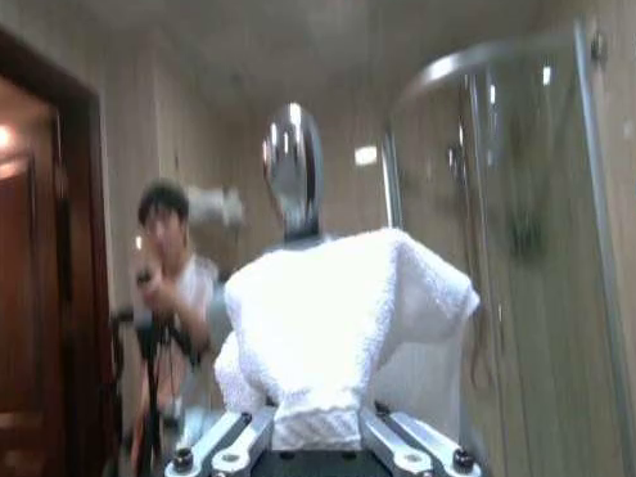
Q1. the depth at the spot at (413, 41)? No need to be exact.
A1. The depth is 241 centimetres.

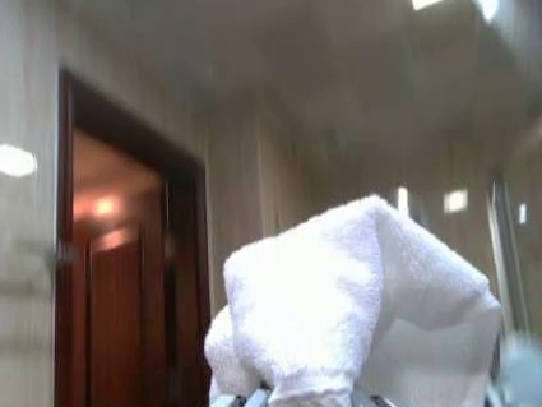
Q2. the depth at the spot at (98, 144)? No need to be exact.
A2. The depth is 162 centimetres.

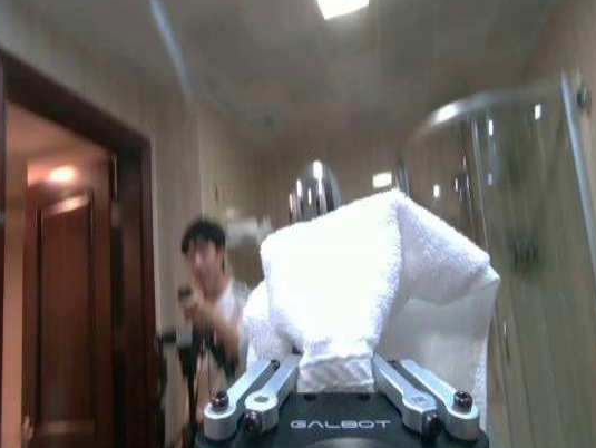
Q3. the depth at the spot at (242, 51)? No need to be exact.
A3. The depth is 185 centimetres.

